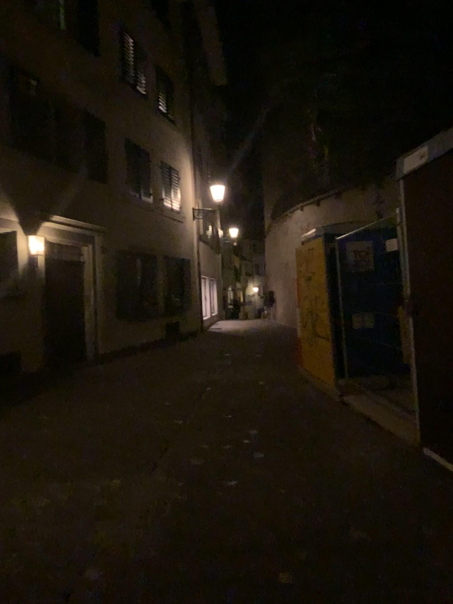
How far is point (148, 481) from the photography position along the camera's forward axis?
161 inches

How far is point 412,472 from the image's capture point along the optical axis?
3.91m

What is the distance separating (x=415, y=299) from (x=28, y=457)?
3667 mm

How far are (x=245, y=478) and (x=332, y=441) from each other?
4.03 feet

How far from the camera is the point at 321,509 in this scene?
337cm

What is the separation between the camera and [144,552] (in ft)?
9.89

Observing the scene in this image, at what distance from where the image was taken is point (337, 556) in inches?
110

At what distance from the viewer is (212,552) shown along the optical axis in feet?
9.68

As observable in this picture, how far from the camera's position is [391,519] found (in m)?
3.17

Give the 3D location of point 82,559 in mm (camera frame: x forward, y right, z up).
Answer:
(2979, -843, -1556)

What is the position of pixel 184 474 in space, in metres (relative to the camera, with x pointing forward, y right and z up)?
(4.21, -0.35, -1.49)

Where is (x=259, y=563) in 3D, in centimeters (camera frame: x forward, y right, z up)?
(279, 19, -148)

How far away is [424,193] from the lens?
381cm

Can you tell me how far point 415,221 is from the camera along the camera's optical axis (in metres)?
3.87
